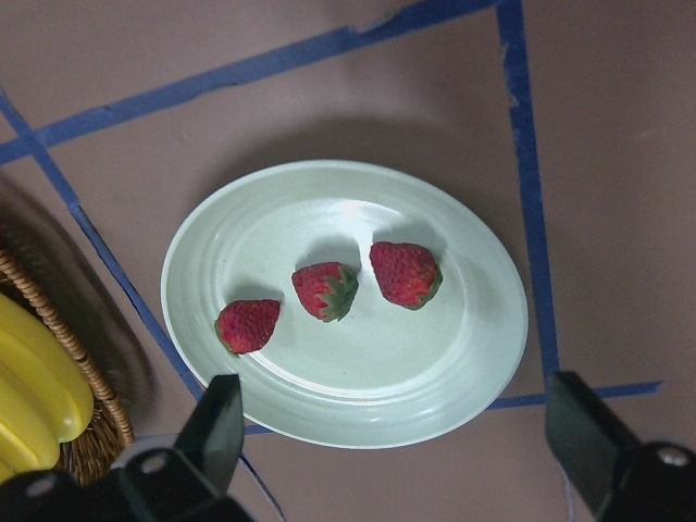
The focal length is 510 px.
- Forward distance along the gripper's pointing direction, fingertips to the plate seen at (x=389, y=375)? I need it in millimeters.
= 145
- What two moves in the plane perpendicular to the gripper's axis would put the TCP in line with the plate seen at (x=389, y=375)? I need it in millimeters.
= 6 to the right; 64 down
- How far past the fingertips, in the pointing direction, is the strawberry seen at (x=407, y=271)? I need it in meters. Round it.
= 0.09
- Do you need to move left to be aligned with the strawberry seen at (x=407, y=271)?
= No
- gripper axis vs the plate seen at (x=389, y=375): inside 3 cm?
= No
